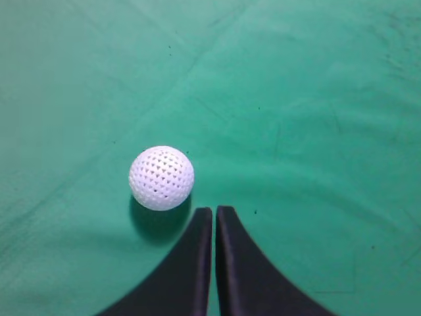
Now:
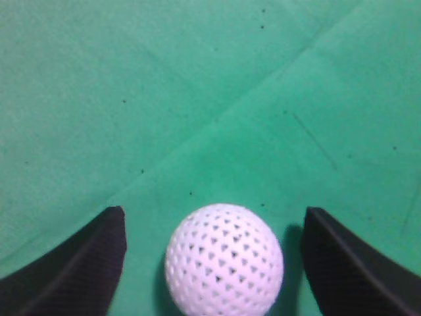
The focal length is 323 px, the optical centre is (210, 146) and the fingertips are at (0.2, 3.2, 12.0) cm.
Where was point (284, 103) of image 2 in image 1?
[189, 92]
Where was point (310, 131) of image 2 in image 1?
[207, 106]
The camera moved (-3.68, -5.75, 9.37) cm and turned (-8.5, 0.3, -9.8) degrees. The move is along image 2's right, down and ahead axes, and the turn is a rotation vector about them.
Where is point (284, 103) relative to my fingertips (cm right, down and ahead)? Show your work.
In image 1: (189, 92)
Lens distortion: small
Without the rotation = (189, 92) rotated by (8.5, -0.3, 9.8) degrees = (201, 38)
Parallax in x = 201 - 284 = -83 px
Pixels from centre = 201 - 210 = -9 px
Depth = (focal length * move right - pixels from centre * move ahead) / parallax = (323 * (-3.68) - (-9) * 9.37) / (-83) = (-1188.64 - (-84.33)) / (-83) = -1104.31 / (-83) = 13.3 cm
Right of the camera = (x - centre x) * depth / focal length = (284 - 210) * 13.3 / 323 = 3.0 cm
Down from the camera = (y - centre y) * depth / focal length = (103 - 146) * 13.3 / 323 = -1.8 cm
Offset = (right, down, depth) - fingertips = (3.0, -1.8, 13.3) - (0.2, 3.2, 12.0) = (2.8, -5.0, 1.3) cm
Between the fingers? no
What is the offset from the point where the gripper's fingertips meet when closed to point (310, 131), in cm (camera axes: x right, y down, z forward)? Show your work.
In image 1: (207, 106)
Lens distortion: small
Without the rotation = (207, 106) rotated by (8.5, -0.3, 9.8) degrees = (216, 56)
Parallax in x = 216 - 310 = -94 px
Pixels from centre = 216 - 210 = 6 px
Depth = (focal length * move right - pixels from centre * move ahead) / parallax = (323 * (-3.68) - 6 * 9.37) / (-94) = (-1188.64 - 56.22) / (-94) = -1244.86 / (-94) = 13.2 cm
Right of the camera = (x - centre x) * depth / focal length = (310 - 210) * 13.2 / 323 = 4.1 cm
Down from the camera = (y - centre y) * depth / focal length = (131 - 146) * 13.2 / 323 = -0.6 cm
Offset = (right, down, depth) - fingertips = (4.1, -0.6, 13.2) - (0.2, 3.2, 12.0) = (3.9, -3.8, 1.2) cm
Between the fingers? no
